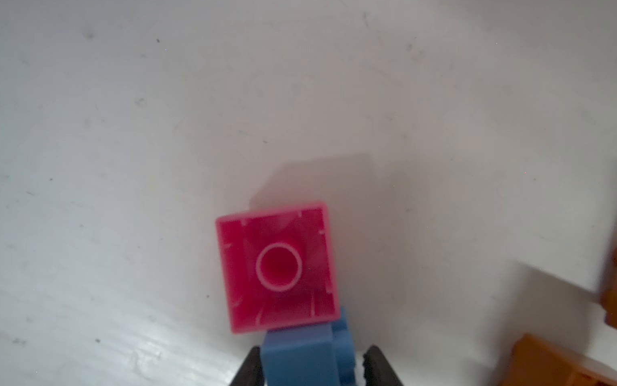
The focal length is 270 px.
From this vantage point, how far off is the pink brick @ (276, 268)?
82 mm
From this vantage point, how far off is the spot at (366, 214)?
99 mm
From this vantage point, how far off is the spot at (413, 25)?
97 mm
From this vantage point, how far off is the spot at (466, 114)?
97 mm
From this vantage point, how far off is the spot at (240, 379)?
76 mm
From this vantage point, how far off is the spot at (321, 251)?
89 mm
